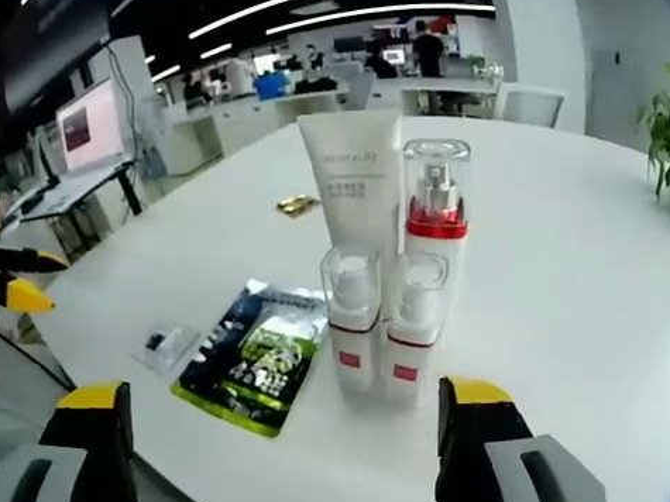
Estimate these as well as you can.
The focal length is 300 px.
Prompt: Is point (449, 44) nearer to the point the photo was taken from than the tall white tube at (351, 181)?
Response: nope

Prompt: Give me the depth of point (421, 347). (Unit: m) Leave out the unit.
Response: 0.152

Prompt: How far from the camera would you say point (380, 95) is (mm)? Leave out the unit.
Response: 2099

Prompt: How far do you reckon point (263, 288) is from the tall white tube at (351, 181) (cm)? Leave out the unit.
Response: 20.0

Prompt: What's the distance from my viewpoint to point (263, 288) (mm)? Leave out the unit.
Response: 333

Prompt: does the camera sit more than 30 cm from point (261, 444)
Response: nope

